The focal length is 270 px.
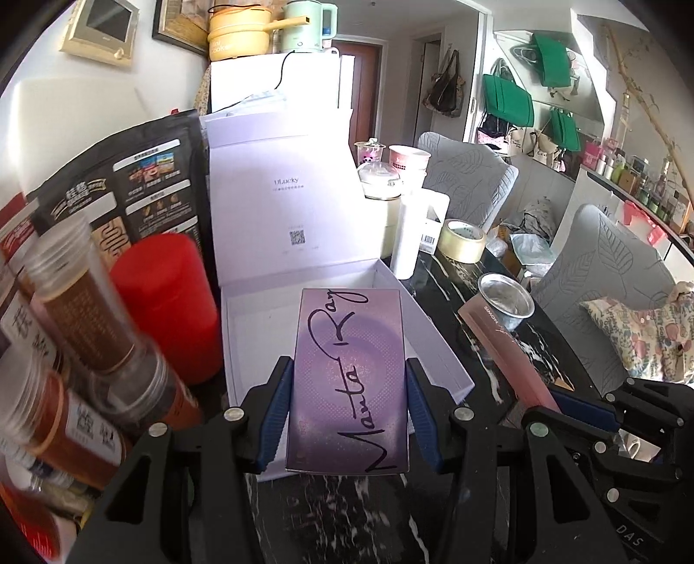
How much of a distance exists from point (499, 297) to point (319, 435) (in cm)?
40.3

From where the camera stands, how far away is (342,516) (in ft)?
0.587

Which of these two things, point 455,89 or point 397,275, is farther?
point 455,89

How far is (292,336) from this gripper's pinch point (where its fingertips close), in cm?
21.3

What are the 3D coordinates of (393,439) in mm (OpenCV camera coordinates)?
(19, 59, 96)

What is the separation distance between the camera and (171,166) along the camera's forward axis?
23.6cm

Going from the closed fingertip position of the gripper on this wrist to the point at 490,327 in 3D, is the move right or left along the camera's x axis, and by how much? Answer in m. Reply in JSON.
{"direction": "right", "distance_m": 0.073}

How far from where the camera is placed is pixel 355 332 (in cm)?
12.2

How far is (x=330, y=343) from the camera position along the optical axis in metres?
0.118

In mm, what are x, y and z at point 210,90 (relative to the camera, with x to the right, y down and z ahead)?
(-472, -706, 633)

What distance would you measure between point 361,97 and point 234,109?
3554 millimetres

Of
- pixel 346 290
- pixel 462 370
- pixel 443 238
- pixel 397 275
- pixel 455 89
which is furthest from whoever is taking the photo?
pixel 455 89

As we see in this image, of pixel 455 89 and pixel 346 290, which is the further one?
pixel 455 89

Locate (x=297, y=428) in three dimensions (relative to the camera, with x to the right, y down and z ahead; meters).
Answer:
(-0.020, 0.055, 0.097)

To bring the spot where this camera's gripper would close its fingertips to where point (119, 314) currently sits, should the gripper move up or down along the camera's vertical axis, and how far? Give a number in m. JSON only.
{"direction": "up", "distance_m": 0.021}

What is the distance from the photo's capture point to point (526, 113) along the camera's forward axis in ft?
4.035

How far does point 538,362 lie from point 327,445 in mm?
372

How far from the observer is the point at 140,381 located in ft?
0.486

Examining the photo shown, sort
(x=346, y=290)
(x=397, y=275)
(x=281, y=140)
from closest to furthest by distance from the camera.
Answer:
(x=346, y=290)
(x=281, y=140)
(x=397, y=275)

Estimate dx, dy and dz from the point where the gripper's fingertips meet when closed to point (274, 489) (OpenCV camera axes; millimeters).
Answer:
(-66, 148, 64)

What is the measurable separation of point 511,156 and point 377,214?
2.062m

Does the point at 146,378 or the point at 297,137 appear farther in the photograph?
the point at 297,137

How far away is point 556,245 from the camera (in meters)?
1.376

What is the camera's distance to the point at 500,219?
1.812 m

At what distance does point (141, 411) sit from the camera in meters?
0.144

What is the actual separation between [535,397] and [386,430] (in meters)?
0.081

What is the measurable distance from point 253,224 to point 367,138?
3844 mm
